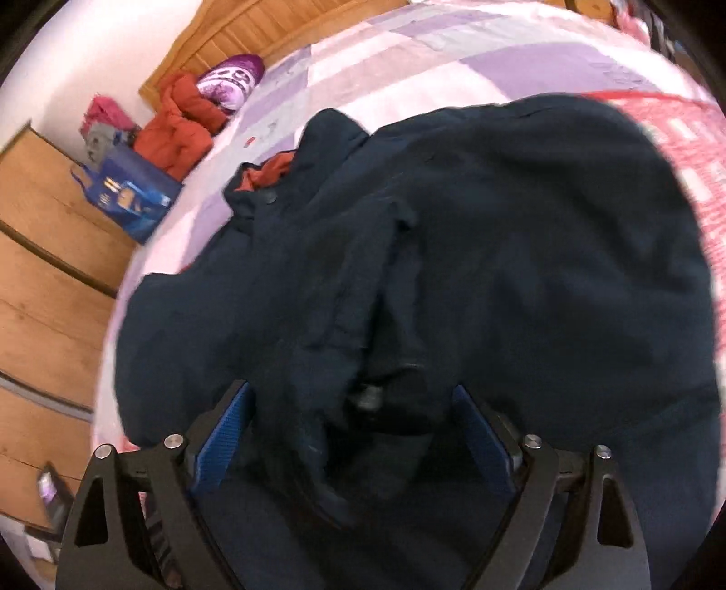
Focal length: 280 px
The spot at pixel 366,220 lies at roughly 5.9 in from the camera.
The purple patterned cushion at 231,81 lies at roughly 31.0 in from the camera.
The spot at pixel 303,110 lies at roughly 19.3 in from the camera.
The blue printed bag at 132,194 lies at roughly 23.8 in from the camera.
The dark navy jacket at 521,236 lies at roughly 4.9 in from the camera.
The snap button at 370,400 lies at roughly 5.0 in from the camera.
